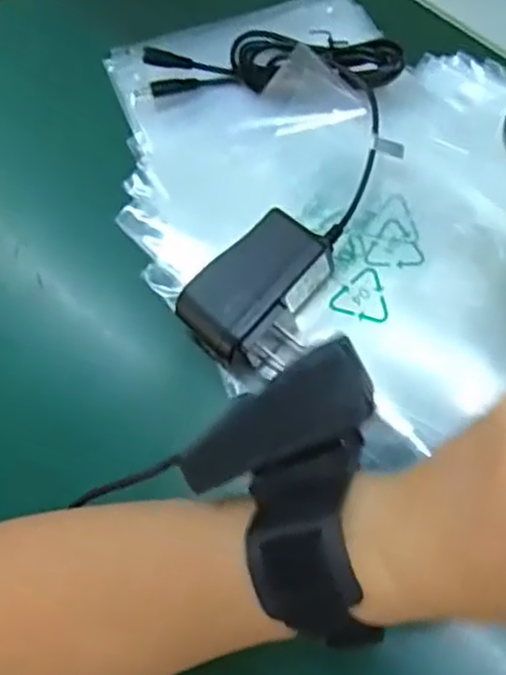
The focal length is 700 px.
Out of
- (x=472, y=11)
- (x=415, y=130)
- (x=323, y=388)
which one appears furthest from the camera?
(x=472, y=11)

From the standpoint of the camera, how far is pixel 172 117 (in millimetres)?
421

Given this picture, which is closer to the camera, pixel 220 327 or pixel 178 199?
pixel 220 327

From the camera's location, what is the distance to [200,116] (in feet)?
1.37

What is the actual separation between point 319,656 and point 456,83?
311 millimetres

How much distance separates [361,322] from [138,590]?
0.542ft

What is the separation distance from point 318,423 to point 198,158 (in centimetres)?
22.0

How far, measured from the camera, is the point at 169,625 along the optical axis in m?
0.29

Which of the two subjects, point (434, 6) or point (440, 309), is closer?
point (440, 309)

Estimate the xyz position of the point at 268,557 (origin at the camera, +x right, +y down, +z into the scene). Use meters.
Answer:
(0.005, 0.071, 0.221)

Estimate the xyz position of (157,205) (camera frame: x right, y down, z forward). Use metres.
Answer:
(-0.049, -0.069, 0.401)

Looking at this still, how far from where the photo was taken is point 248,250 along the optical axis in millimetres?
351

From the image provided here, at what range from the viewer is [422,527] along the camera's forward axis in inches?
8.05

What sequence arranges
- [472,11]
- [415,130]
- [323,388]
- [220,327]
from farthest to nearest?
[472,11] > [415,130] > [220,327] > [323,388]

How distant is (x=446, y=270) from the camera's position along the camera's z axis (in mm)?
353

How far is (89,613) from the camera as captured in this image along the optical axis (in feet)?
0.91

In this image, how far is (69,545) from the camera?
27.7 cm

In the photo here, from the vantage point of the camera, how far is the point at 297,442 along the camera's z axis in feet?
0.76

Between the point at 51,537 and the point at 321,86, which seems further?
the point at 321,86

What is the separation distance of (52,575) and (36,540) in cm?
1.6

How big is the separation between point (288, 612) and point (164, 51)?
31.8 centimetres

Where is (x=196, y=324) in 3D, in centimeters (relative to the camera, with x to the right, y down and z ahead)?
(-2.6, -0.4, 34.4)

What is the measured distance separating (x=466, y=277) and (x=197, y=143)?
0.17m
